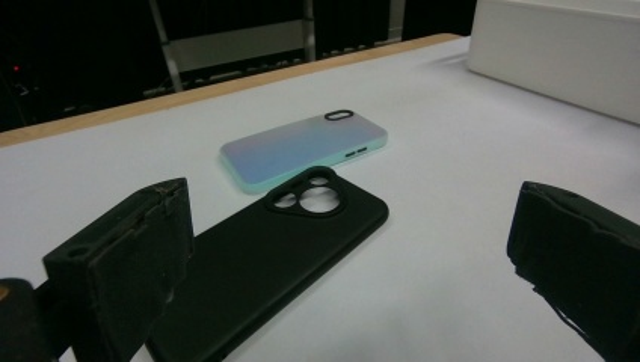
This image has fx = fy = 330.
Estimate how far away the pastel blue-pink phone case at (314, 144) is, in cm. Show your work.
True size ≈ 14.8 cm
Edge pixels: (229, 173), (376, 124)
Size in pixels = √((376 − 229)² + (173 − 124)²) = 155 px
Distance from the camera = focal length × true size / size in pixels = 330 × 14.8 / 155 = 31.5 cm
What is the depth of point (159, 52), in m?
1.562
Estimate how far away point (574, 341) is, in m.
0.163
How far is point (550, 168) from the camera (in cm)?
27.7
